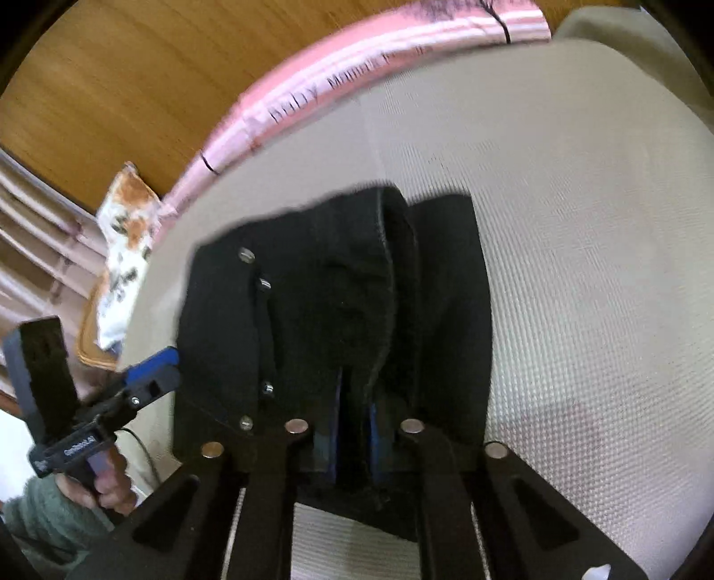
**Compute the depth of pixel (332, 441) in camera coordinates.
a: 13 cm
b: 7 cm
c: 23 cm**
b

**What distance is pixel (566, 235) from the camera at?
a: 5 cm
b: 8 cm
c: 12 cm
d: 19 cm**
c

**What distance separates pixel (560, 354) from the camera?
a: 6 cm
b: 3 cm
c: 2 cm
d: 10 cm**
d

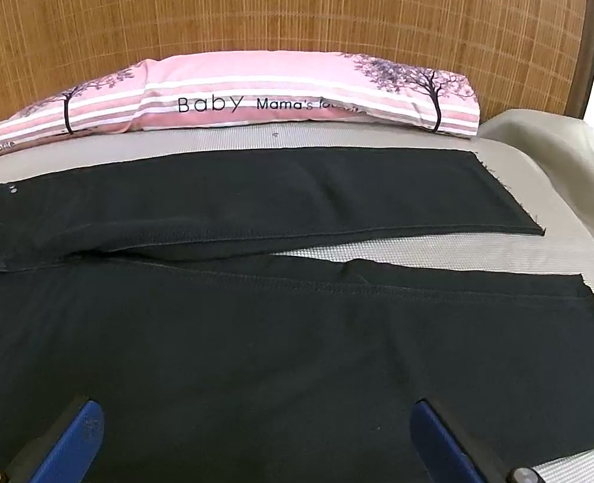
**Compute the depth of pixel (452, 387) in camera coordinates.
a: 14 cm
b: 23 cm**
b

**What distance is pixel (302, 373) from the camera at?
a: 23 cm
b: 15 cm
c: 37 cm**
a

**What distance separates pixel (124, 448) from the camera?
a: 18 cm
b: 12 cm**
a

